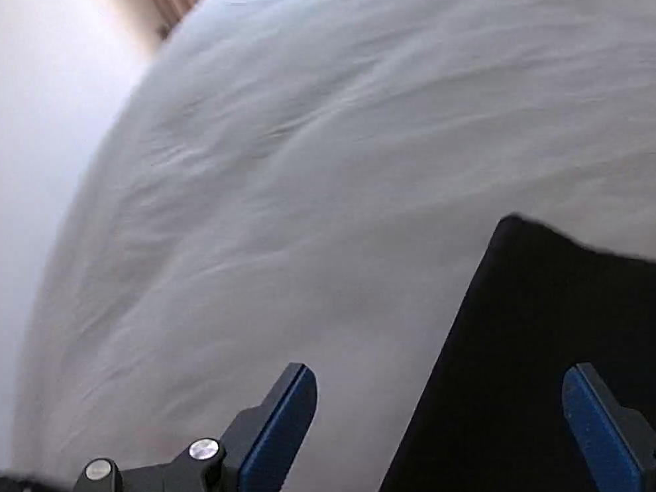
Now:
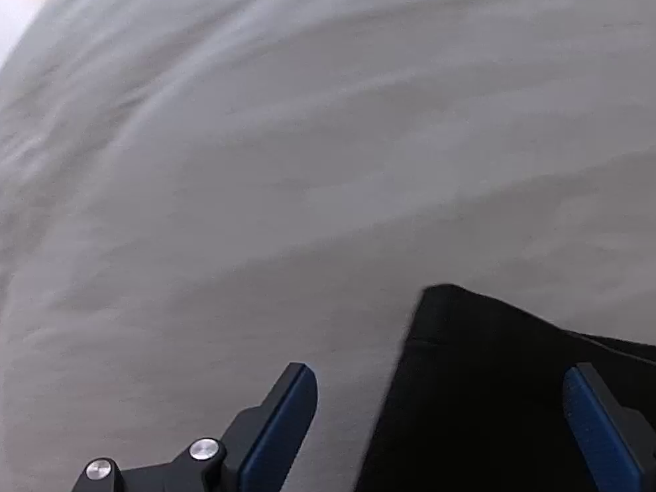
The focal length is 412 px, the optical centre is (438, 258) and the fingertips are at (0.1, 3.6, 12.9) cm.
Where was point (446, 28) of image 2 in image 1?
[510, 85]
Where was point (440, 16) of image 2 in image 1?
[506, 78]
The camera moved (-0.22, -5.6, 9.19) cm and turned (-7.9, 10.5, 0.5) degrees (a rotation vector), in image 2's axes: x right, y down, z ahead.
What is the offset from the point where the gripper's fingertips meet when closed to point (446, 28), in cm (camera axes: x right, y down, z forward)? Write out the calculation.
Same point in image 1: (510, 85)
Lens distortion: too large to triangulate
Estimated depth ≈ 18.2 cm
Right of the camera ≈ 0.4 cm
Down from the camera ≈ -11.5 cm
From the fingertips = (right, down, depth) − fingertips = (0.4, -11.5, 18.2) − (0.1, 3.6, 12.9) = (0.3, -15.1, 5.3) cm
Would closing now pinch that exact spot? no
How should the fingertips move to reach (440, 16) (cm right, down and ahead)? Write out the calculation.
Same point in image 1: (506, 78)
Lens distortion: too large to triangulate
Estimated depth ≈ 18.5 cm
Right of the camera ≈ 0.1 cm
Down from the camera ≈ -12.4 cm
From the fingertips = (right, down, depth) − fingertips = (0.1, -12.4, 18.5) − (0.1, 3.6, 12.9) = (0.0, -16.0, 5.6) cm
Would closing now pinch that exact spot? no
